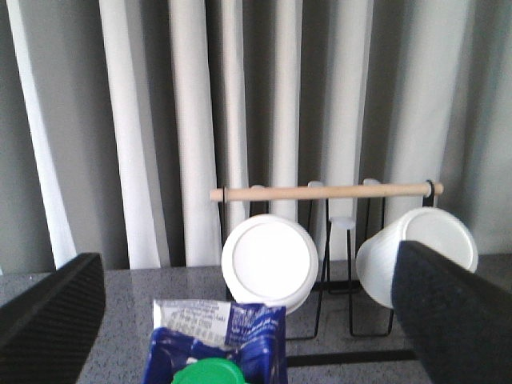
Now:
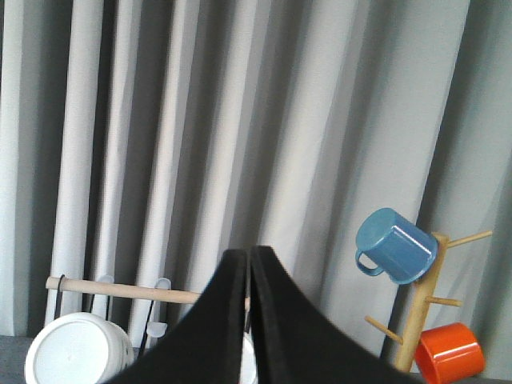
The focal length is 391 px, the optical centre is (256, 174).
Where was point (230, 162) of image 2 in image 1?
[363, 45]
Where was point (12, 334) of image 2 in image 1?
[158, 265]
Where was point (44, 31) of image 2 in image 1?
out of view
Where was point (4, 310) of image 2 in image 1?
[147, 244]
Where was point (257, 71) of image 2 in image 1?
out of view
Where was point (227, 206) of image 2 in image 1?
[362, 99]
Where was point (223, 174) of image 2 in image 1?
[355, 62]
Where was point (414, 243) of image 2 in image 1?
out of view
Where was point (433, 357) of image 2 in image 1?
out of view
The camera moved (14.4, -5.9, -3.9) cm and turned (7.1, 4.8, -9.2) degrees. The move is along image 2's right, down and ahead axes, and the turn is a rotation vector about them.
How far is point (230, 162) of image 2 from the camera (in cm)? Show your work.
Same point in image 1: (363, 45)
Lens distortion: small
With the camera's turn undone = (363, 45) rotated by (-7.1, -4.8, 9.2) degrees = (340, 114)
Shift in x = 340 - 230 = 110 px
Pixels from centre = 340 - 256 = 84 px
Depth = (focal length × move right - pixels from centre × move ahead) / shift = (391 × 14.4 - 84 × (-3.9)) / 110 = (5630.4 - (-327.6)) / 110 = 5958 / 110 = 54.2 cm
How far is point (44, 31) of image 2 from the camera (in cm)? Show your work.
Same point in image 1: out of view, so can't triangulate
Depth by eye ≈ 50.2 cm
